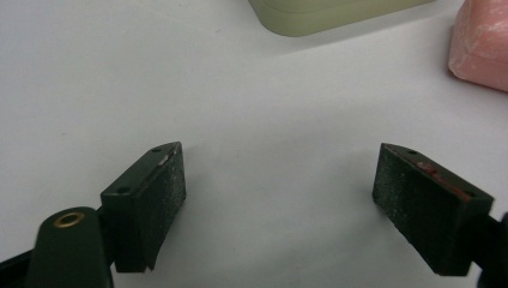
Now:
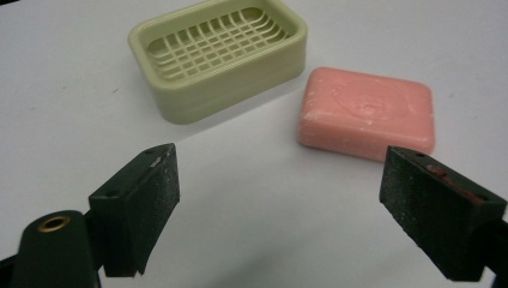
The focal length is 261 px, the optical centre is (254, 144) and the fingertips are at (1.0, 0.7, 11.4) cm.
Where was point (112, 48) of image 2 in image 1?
out of view
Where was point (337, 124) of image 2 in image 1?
out of view
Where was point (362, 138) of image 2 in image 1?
out of view
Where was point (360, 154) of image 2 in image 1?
out of view
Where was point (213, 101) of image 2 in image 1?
[335, 10]
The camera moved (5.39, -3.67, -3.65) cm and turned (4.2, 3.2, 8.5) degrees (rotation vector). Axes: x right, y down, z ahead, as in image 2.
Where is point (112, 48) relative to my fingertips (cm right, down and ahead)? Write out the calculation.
Same point in image 1: out of view, so can't triangulate
Depth by eye ≈ 23.5 cm
Right of the camera = (x − centre x) × depth / focal length = (112 − 254) × 23.5 / 261 = -12.8 cm
Down from the camera = (y − centre y) × depth / focal length = (48 − 144) × 23.5 / 261 = -8.6 cm
Offset = (right, down, depth) − fingertips = (-12.8, -8.6, 23.5) − (1.0, 0.7, 11.4) = (-13.8, -9.3, 12.1) cm
Between the fingers? no
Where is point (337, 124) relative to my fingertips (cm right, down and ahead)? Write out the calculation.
Same point in image 1: out of view, so can't triangulate
Depth by eye ≈ 14.9 cm
Right of the camera = (x − centre x) × depth / focal length = (337 − 254) × 14.9 / 261 = 4.7 cm
Down from the camera = (y − centre y) × depth / focal length = (124 − 144) × 14.9 / 261 = -1.1 cm
Offset = (right, down, depth) − fingertips = (4.7, -1.1, 14.9) − (1.0, 0.7, 11.4) = (3.7, -1.8, 3.5) cm
Between the fingers? no
